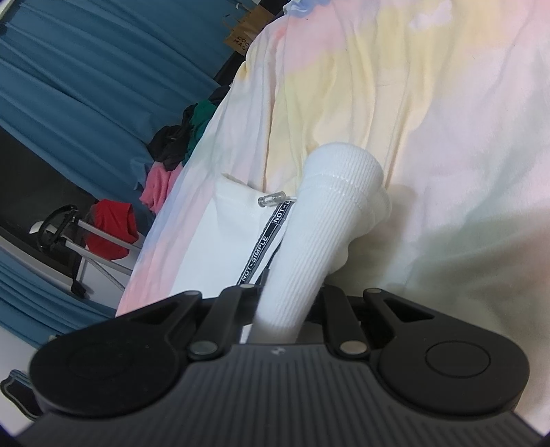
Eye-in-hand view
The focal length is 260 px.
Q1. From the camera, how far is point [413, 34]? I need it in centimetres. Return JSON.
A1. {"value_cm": 19.5}

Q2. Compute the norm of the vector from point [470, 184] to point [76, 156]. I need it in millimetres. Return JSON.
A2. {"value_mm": 1720}

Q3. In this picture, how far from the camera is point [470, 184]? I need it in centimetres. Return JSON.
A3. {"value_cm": 12.6}

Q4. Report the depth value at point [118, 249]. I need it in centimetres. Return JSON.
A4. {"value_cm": 121.3}

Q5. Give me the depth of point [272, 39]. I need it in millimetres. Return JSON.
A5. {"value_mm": 449}

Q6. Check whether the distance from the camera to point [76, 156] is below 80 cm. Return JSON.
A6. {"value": false}

